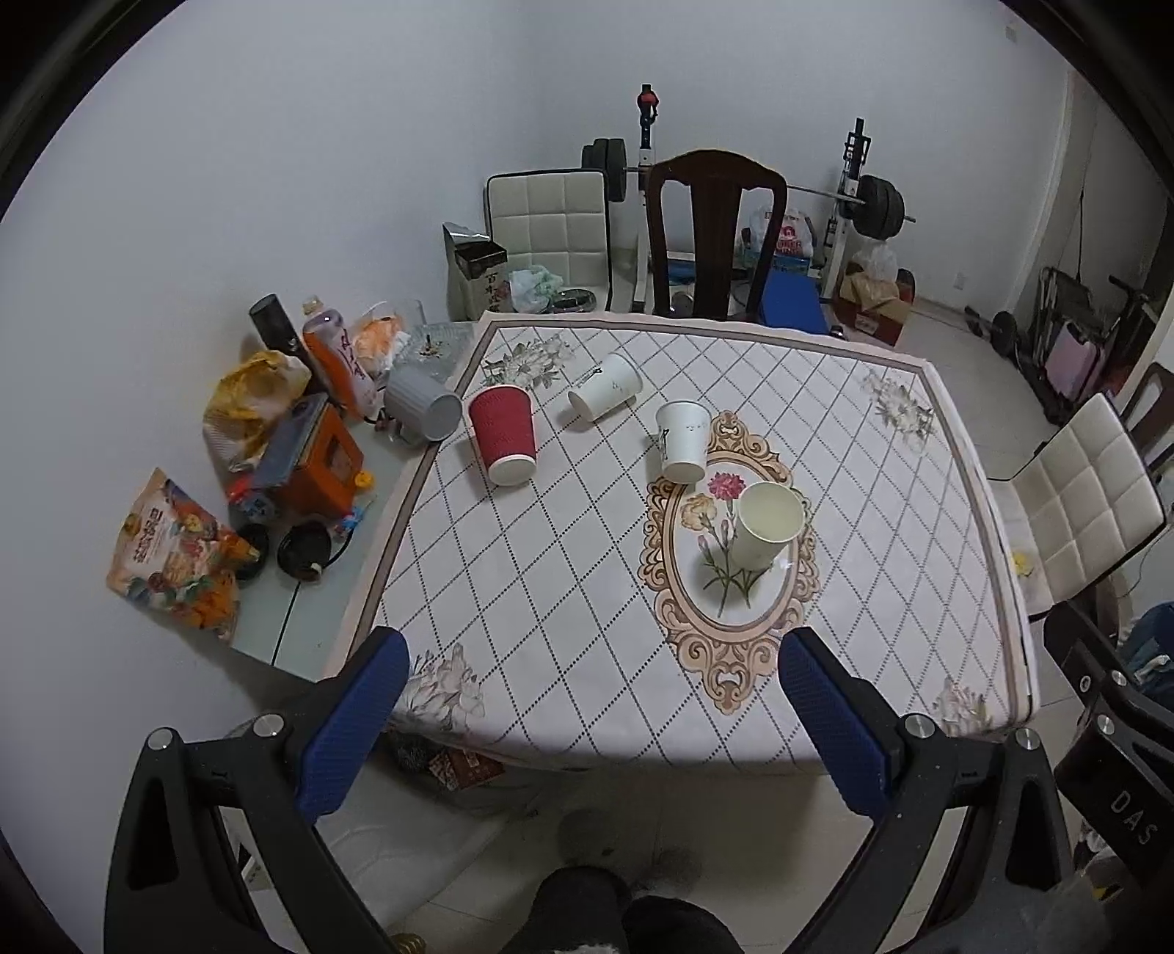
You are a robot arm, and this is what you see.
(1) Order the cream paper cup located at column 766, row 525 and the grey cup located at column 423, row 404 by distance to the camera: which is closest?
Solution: the cream paper cup
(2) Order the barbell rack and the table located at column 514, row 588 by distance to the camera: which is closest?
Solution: the table
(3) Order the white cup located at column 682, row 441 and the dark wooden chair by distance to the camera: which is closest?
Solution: the white cup
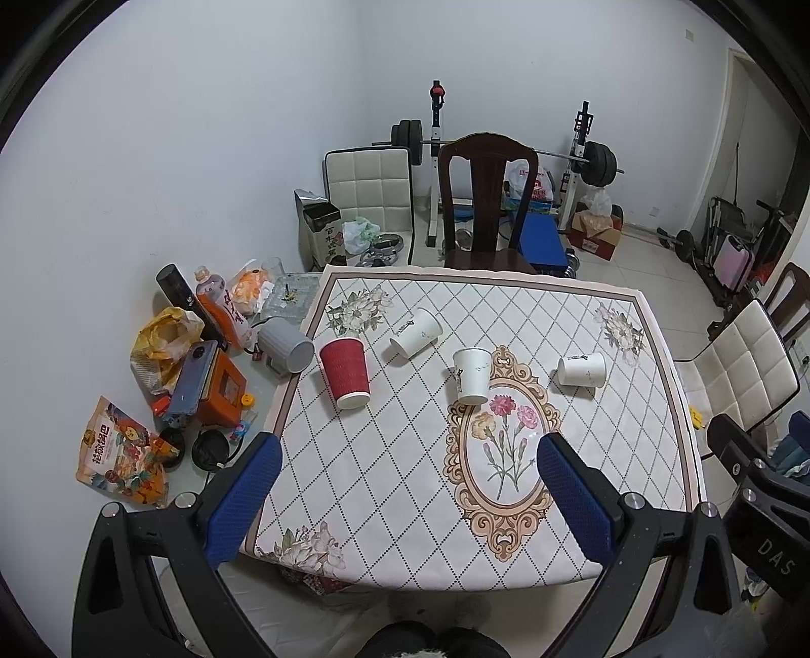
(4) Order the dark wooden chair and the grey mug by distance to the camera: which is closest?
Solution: the grey mug
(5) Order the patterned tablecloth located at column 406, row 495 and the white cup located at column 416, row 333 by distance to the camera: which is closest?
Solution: the patterned tablecloth
